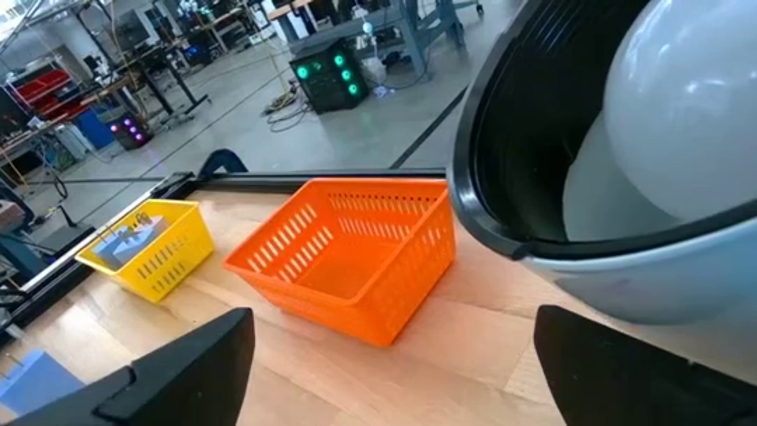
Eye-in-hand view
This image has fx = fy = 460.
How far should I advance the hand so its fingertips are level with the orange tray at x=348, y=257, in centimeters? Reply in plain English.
The forward offset of the orange tray at x=348, y=257 from the gripper's fingertips along the gripper's axis is 25.4 centimeters.
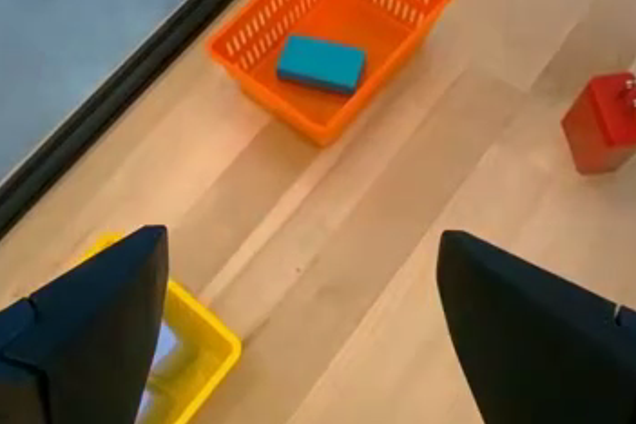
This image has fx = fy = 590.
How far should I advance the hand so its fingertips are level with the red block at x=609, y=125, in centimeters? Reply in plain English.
The forward offset of the red block at x=609, y=125 from the gripper's fingertips along the gripper's axis is 24.5 centimeters.
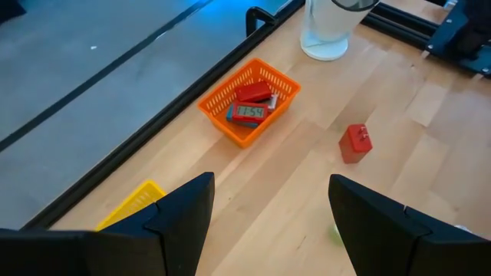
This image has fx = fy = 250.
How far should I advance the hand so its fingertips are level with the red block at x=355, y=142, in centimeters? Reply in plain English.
The forward offset of the red block at x=355, y=142 from the gripper's fingertips along the gripper's axis is 26.4 centimeters.
